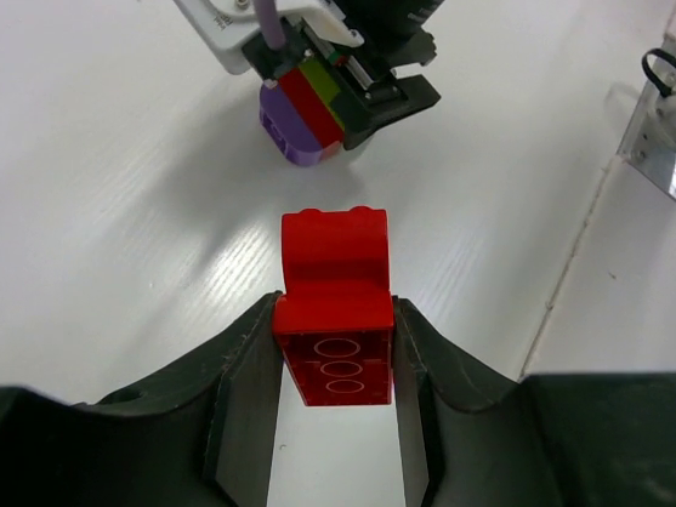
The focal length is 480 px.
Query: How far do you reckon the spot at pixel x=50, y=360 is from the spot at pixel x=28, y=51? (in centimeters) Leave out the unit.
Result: 20.6
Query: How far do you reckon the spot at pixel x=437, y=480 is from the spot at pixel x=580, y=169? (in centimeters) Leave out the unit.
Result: 44.9
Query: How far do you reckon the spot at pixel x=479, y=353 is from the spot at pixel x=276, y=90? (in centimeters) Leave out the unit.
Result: 24.6
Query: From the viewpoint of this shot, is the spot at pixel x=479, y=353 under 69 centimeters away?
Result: yes
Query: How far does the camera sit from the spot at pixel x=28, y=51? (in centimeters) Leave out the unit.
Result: 32.3
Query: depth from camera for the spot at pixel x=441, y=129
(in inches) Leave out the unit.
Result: 15.9
